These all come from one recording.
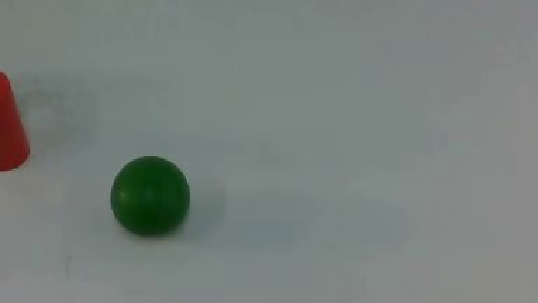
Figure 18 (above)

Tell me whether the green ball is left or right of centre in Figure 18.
left
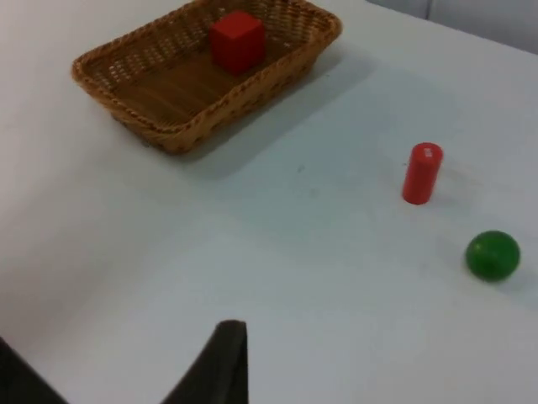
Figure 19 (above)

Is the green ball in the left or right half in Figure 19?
right
